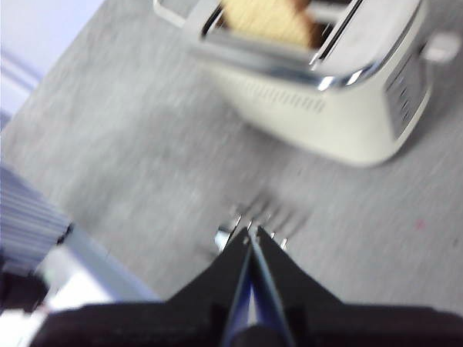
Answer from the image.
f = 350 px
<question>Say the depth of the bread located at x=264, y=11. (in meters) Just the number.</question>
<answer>0.327</answer>
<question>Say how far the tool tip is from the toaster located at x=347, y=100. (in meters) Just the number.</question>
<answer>0.212</answer>
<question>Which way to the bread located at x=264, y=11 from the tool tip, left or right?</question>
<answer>right</answer>
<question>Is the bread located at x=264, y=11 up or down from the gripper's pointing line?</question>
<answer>up</answer>
